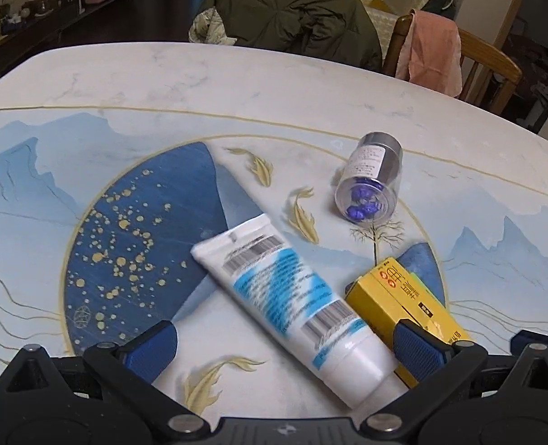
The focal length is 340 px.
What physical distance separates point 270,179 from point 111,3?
4.273 metres

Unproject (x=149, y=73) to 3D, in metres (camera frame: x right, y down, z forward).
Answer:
(-0.146, -0.176, 0.351)

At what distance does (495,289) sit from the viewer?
0.214 m

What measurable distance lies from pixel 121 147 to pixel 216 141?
0.265 ft

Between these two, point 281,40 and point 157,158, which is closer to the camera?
point 157,158

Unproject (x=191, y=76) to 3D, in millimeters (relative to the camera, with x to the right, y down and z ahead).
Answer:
(-94, -166, 352)

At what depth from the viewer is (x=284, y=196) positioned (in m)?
0.244

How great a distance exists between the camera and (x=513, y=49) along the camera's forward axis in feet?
8.560

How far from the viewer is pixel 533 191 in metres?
0.317

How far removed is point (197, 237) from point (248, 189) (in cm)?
5.6

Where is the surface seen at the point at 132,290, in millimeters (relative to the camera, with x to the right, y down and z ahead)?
(-82, 38, 179)

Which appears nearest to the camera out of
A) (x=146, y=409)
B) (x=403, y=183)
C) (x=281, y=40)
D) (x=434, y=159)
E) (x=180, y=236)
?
(x=146, y=409)

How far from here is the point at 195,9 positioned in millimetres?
2941

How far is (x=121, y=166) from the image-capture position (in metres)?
0.244

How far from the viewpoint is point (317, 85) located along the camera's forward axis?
372 millimetres

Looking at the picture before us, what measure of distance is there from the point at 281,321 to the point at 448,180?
0.230m

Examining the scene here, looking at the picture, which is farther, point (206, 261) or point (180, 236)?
point (180, 236)

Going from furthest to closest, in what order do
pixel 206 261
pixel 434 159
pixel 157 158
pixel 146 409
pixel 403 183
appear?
pixel 434 159 > pixel 403 183 > pixel 157 158 > pixel 206 261 > pixel 146 409

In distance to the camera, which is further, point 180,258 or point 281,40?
point 281,40

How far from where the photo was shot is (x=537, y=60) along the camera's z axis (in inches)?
101.88

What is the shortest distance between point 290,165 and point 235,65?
19.5 centimetres

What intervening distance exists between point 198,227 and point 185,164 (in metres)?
0.064

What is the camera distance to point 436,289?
8.18 inches
